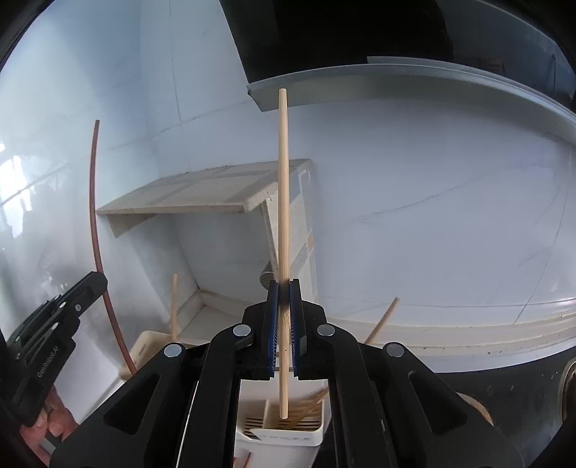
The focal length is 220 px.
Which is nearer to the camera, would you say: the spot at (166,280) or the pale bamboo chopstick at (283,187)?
the pale bamboo chopstick at (283,187)

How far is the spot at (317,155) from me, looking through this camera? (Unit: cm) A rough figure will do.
23 cm

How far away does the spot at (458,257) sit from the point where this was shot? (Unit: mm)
221 mm

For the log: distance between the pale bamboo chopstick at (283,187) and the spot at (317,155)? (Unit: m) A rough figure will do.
0.14 m

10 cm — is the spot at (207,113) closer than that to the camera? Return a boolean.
false

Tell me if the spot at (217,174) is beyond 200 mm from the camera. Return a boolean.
true

